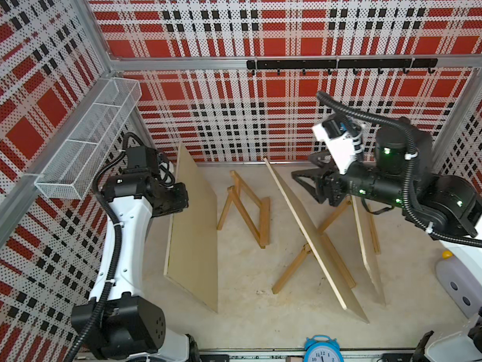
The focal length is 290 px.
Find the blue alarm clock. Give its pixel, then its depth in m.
(324, 356), 0.750 m
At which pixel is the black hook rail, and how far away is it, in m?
(408, 64), 0.903 m
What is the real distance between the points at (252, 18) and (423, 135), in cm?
67.6
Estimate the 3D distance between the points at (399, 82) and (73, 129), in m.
0.99
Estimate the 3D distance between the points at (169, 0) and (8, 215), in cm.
65.6
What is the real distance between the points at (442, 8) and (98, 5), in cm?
96.6
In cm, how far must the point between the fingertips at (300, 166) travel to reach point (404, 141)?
22.2
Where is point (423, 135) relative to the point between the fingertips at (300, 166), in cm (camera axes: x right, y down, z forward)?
14.9, -2.5, -18.2
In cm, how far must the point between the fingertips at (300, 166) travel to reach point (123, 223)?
32.5
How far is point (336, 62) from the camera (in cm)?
89.5
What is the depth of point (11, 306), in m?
0.59
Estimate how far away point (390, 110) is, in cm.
109.2
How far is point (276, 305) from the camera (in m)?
0.86
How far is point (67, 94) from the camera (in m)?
0.76
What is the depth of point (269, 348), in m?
0.79
